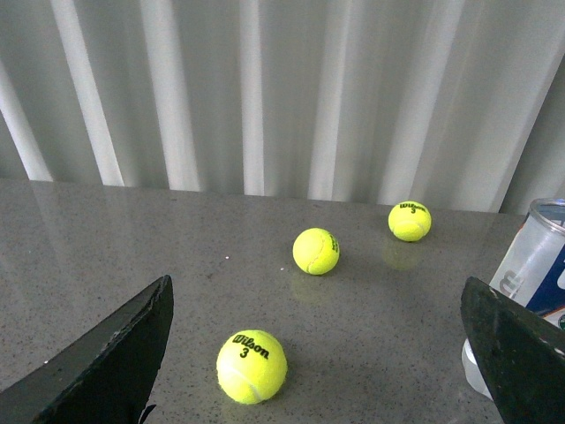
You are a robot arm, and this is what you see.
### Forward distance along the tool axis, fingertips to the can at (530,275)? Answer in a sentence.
Depth-wise, along the approach, the can at (530,275) lies in front of the fingers by 6.1 inches.

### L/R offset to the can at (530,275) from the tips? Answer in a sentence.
To be in line with the can at (530,275), the fingertips should slide 8.0 inches to the right.

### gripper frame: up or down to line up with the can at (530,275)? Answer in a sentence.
In the tool frame, pointing straight at the can at (530,275) requires the gripper to move down.

